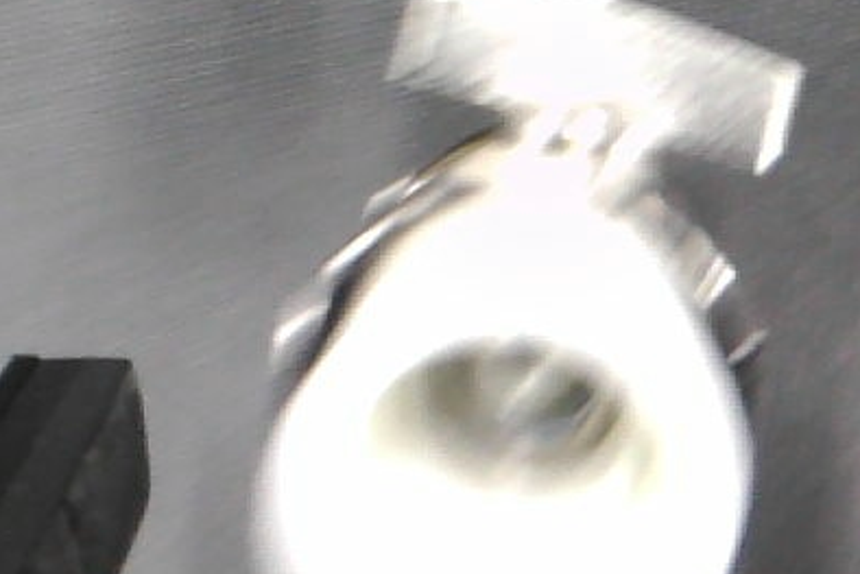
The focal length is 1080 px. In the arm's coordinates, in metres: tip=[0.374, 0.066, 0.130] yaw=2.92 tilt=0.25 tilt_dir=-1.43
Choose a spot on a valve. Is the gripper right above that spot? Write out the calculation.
Valve: pixel (518, 420)
Where the gripper would land: (524, 369)
Error right in the image ≈ -0.003 m
Error up in the image ≈ -0.025 m
Image right, in the arm's axes = (cos(yaw), sin(yaw)) = (cos(2.92), sin(2.92)) = (-0.976, 0.220)
Image up, in the arm's axes = (-sin(yaw), cos(yaw)) = (-0.220, -0.976)
Move = error right * image right + error up * image up = -0.003 * (-0.976, 0.220) + (-0.025) * (-0.220, -0.976) = (0.008, 0.024) m
Target = tip + move = (0.374, 0.066) + (0.008, 0.024) = (0.382, 0.090) m
Length of the move = sqrt(0.008^2 + 0.024^2) = 0.025 m
Lined up (within 0.02 m)? 0.025 >= 0.02, so no
